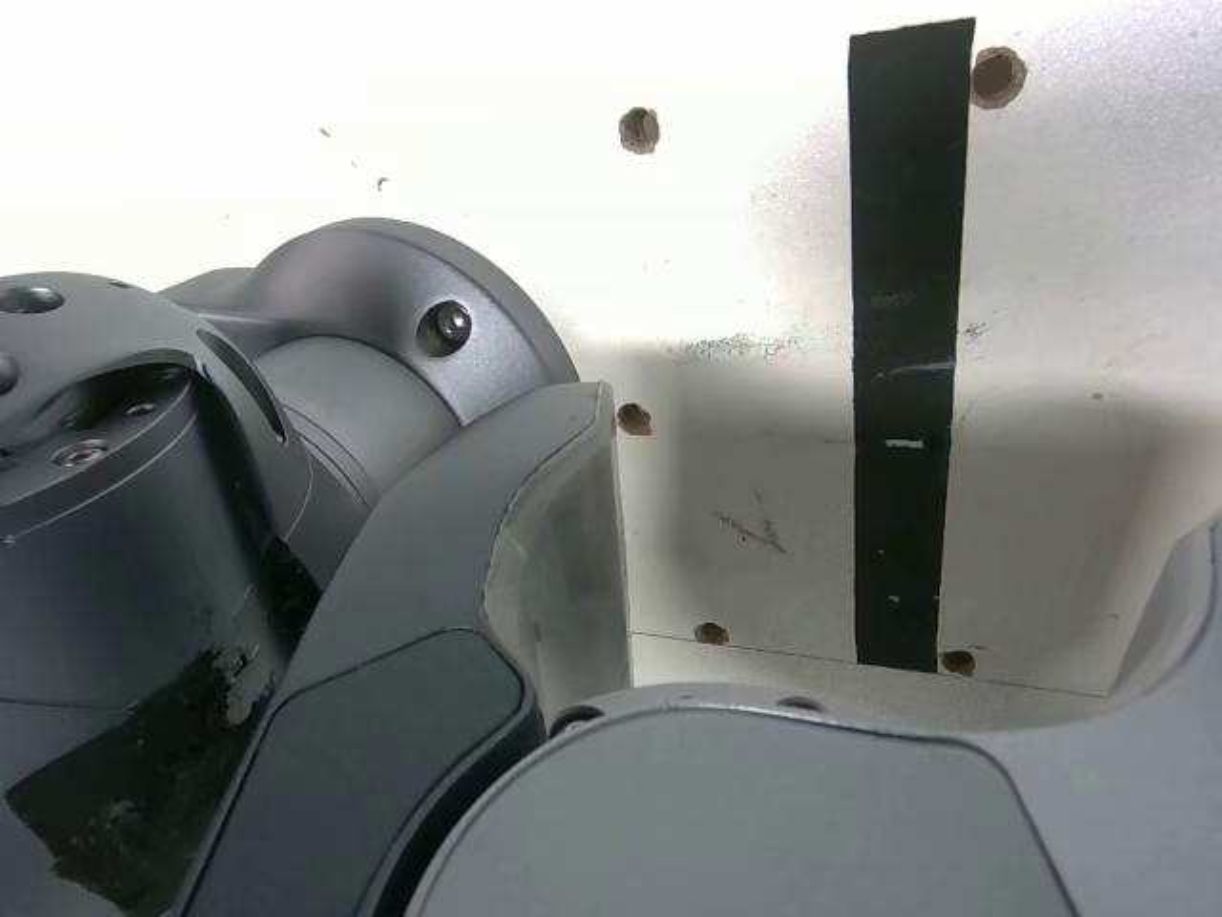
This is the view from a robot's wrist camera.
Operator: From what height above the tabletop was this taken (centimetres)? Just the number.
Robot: 15.5
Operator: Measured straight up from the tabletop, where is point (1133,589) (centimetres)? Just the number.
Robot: 0.0
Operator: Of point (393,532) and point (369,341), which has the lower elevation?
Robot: point (369,341)
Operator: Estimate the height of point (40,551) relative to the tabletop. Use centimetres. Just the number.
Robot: 11.3
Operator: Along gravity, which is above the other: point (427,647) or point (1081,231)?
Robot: point (427,647)
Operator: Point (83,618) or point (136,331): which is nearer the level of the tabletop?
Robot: point (136,331)
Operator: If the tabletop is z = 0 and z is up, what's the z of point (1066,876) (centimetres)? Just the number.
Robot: 12.1
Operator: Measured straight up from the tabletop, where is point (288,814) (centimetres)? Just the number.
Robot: 13.1
